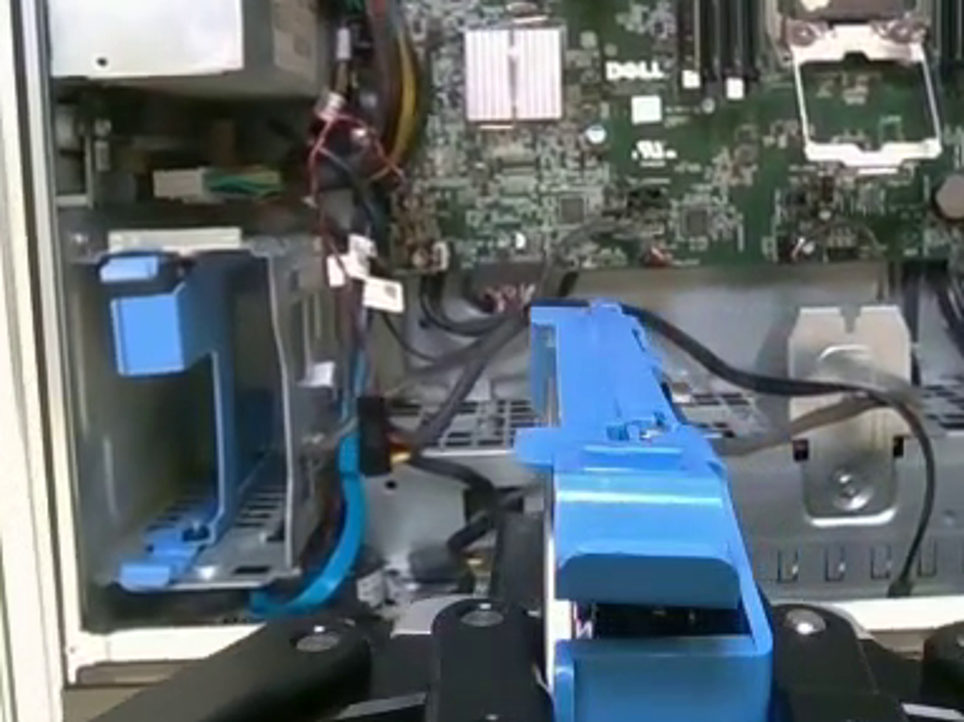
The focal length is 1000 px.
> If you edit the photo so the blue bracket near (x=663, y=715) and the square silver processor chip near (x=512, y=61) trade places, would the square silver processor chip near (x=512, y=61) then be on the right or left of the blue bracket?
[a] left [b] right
b
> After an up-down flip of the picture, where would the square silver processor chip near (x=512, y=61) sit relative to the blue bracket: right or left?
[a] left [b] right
a
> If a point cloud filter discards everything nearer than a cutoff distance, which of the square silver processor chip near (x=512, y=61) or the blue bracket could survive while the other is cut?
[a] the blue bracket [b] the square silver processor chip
b
